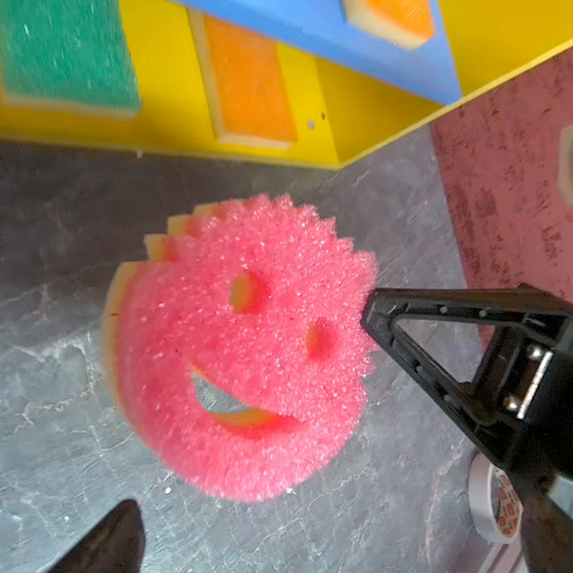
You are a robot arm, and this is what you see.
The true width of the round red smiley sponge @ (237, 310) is 0.096 m.
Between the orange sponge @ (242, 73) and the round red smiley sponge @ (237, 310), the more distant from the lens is the orange sponge.
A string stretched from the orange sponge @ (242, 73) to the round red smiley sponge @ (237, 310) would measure 0.243 m.
